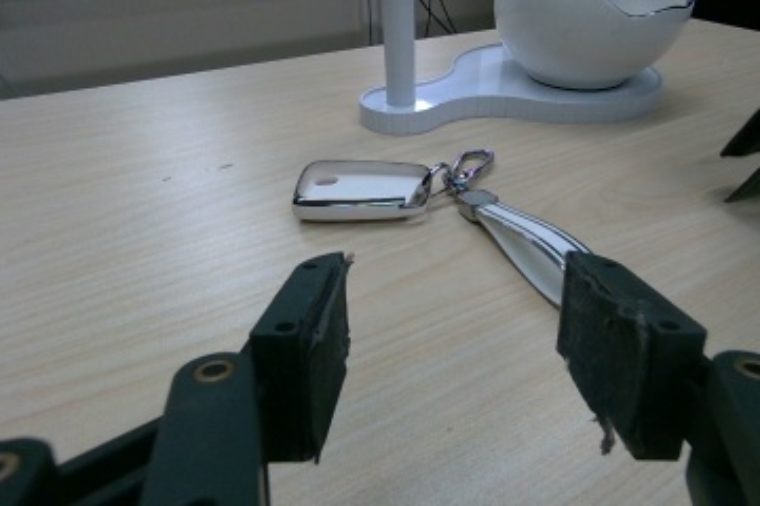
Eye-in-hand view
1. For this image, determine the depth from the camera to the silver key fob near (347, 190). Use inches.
Around 8.8 in
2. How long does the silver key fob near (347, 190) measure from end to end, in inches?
Around 2.6 in
